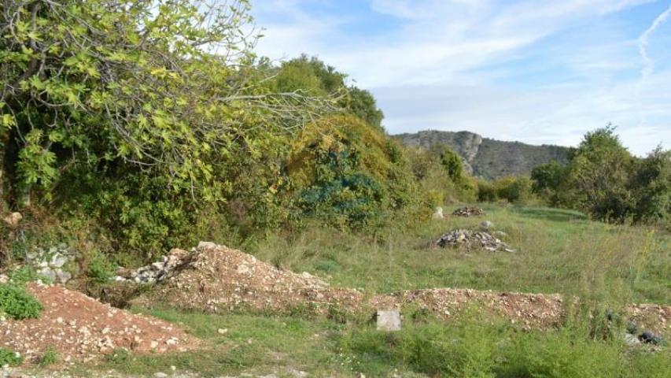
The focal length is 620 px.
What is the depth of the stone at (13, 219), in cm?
870.3
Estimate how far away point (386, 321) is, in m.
6.34
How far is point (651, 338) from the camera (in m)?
6.21
